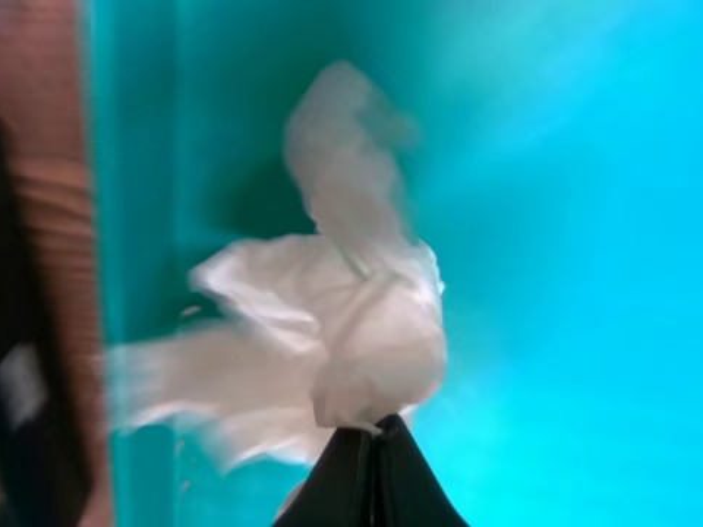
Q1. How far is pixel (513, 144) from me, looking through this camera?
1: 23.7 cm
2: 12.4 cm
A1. 2: 12.4 cm

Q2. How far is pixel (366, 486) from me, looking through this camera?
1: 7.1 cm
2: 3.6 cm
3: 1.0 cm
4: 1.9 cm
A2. 1: 7.1 cm

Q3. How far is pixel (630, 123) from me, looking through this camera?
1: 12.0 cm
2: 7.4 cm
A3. 1: 12.0 cm

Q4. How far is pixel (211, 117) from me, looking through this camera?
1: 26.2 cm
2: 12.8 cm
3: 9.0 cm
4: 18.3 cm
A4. 2: 12.8 cm

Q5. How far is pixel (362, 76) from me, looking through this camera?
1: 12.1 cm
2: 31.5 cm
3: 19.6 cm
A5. 1: 12.1 cm

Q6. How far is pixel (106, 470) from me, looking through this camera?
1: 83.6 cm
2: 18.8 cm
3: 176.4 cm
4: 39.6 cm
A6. 2: 18.8 cm

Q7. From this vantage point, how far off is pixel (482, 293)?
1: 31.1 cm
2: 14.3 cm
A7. 2: 14.3 cm

